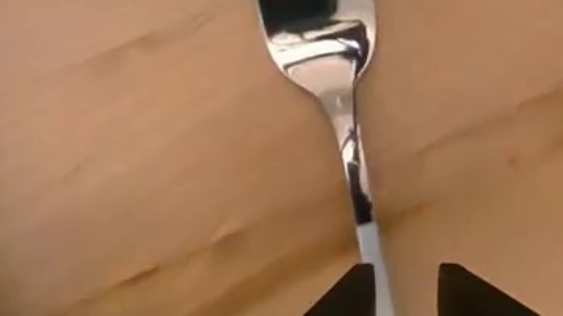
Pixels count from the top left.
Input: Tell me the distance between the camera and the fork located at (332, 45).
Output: 113 mm
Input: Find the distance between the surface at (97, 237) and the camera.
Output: 116 mm
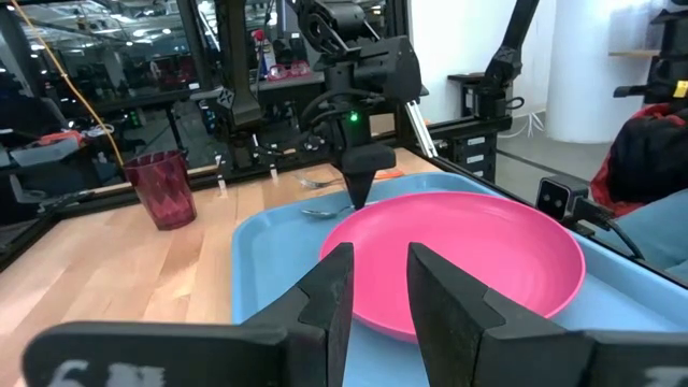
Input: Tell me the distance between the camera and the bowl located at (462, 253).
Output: 393 mm
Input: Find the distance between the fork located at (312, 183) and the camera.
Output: 691 mm
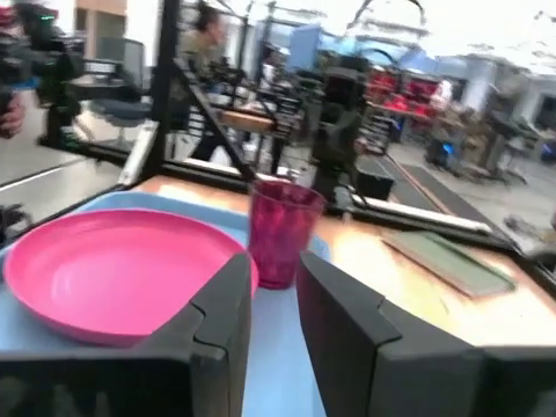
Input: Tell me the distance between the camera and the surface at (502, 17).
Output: 4952 mm
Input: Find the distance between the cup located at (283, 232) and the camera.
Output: 432 mm
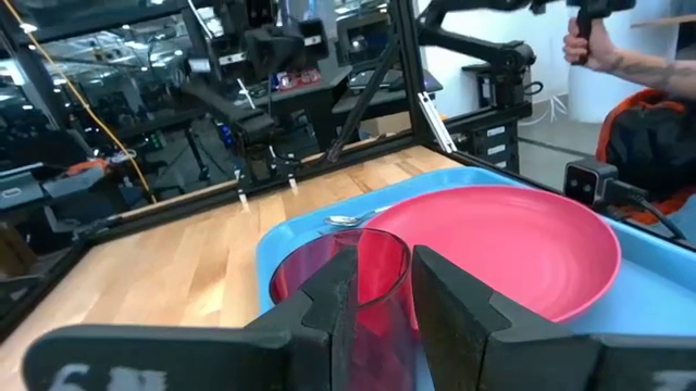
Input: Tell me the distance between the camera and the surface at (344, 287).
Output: 76 mm
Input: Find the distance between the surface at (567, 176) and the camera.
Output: 419 mm
